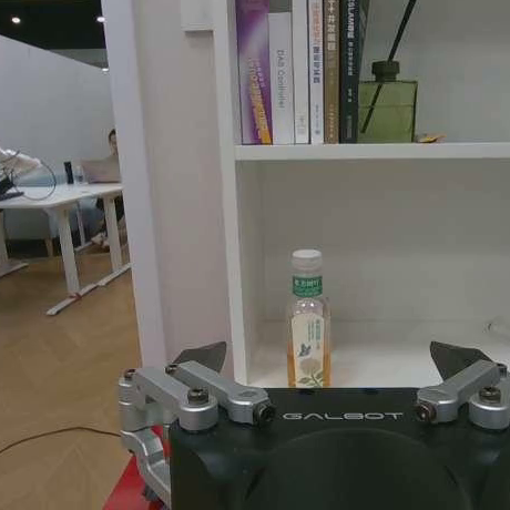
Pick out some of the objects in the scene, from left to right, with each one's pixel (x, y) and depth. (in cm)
1. laptop: [97, 171]; 416.3 cm
2. book: [283, 121]; 60.2 cm
3. plastic tea bottle: [308, 313]; 58.2 cm
4. green glass bottle: [387, 104]; 64.7 cm

